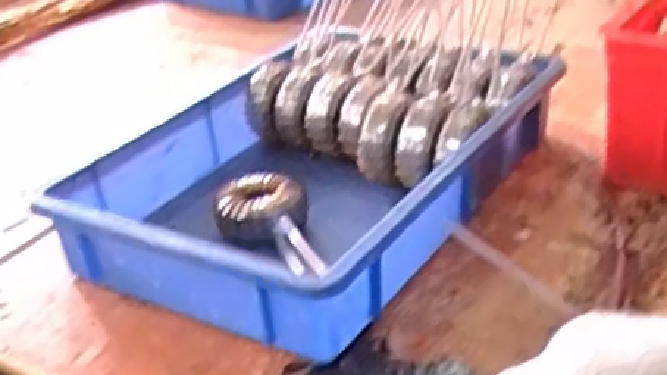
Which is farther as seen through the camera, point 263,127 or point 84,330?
point 263,127

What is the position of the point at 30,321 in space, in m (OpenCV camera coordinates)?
(-0.237, 0.105, 0.714)

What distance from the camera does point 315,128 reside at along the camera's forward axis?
2.847 feet

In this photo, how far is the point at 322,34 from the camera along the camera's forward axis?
0.957 m

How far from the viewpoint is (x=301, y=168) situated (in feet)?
2.918

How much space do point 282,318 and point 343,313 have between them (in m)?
0.043

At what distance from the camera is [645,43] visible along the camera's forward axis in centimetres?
72.3

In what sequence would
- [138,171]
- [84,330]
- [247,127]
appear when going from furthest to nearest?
[247,127] → [138,171] → [84,330]

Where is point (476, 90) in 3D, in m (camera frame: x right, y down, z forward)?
(0.126, -0.085, 0.808)

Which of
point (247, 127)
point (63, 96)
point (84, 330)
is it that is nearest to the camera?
point (84, 330)

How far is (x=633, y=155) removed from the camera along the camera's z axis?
77.8 cm

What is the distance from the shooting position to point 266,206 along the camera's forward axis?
2.503 ft

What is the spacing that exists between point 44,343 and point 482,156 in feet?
1.213

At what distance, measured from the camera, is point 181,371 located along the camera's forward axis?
2.109 feet

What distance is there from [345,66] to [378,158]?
0.453ft

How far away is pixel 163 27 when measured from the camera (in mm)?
1325

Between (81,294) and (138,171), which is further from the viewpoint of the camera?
(138,171)

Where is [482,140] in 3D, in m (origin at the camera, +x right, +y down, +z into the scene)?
(0.119, -0.038, 0.736)

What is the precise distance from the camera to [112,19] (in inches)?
53.87

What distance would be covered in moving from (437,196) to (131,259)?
233 millimetres

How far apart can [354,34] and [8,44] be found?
550 mm

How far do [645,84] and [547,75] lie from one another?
0.408 feet

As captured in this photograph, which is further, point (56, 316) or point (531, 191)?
point (531, 191)
